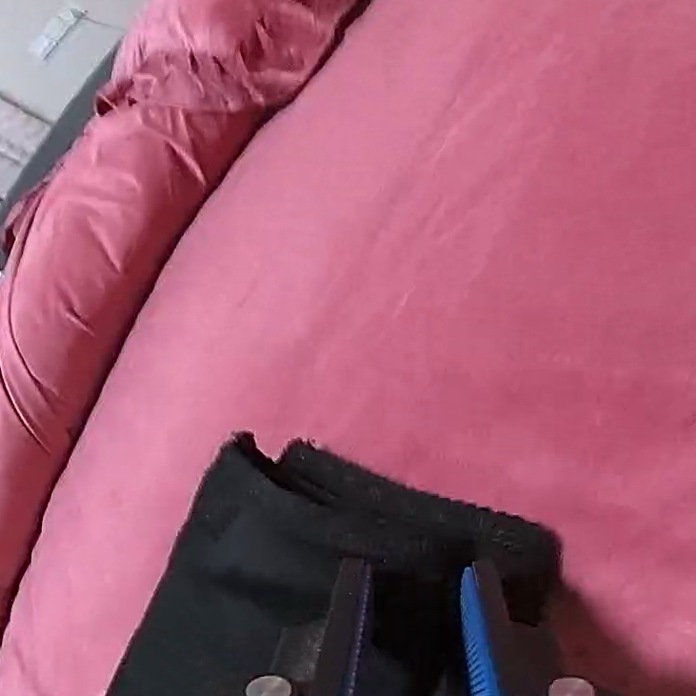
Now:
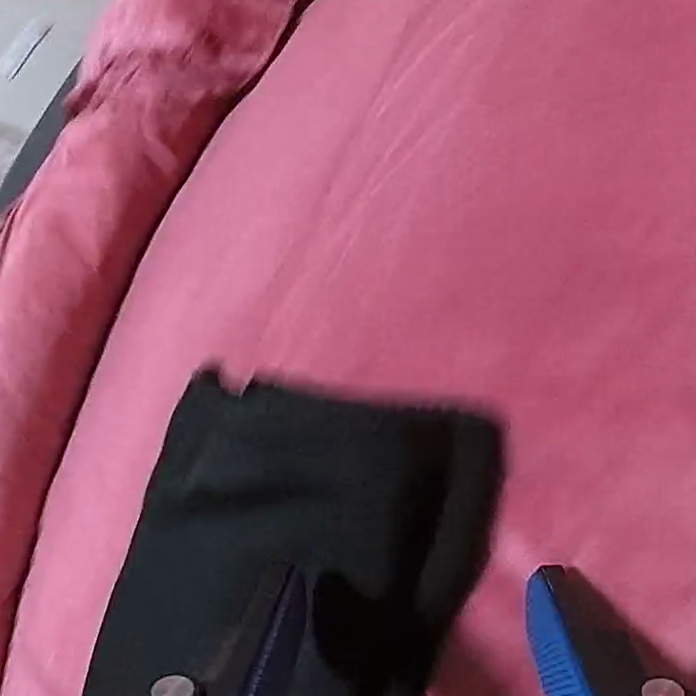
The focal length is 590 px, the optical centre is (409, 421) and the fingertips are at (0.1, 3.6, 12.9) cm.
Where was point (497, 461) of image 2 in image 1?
[560, 577]
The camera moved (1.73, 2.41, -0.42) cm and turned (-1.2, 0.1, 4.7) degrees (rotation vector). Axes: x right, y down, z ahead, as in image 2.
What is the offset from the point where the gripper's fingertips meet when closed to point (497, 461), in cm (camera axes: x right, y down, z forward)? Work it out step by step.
Match in image 1: (560, 577)
Lens distortion: small
Without the rotation = (560, 577) rotated by (1.2, -0.1, -4.7) degrees = (570, 551)
Disparity in y = 551 - 461 = 90 px
Pixels from centre = 551 - 421 = 130 px
Depth = (focal length · move down - pixels from centre · move ahead) / disparity = (590 · 2.41 - 130 · (-0.42)) / 90 = (1421.9 - (-54.6)) / 90 = 1476.5 / 90 = 16.4 cm
Right of the camera = (x - centre x) · depth / focal length = (497 - 409) · 16.4 / 590 = 2.4 cm
Down from the camera = (y - centre y) · depth / focal length = (461 - 421) · 16.4 / 590 = 1.1 cm
Offset = (right, down, depth) - fingertips = (2.4, 1.1, 16.4) - (0.1, 3.6, 12.9) = (2.3, -2.5, 3.5) cm
Between the fingers? no
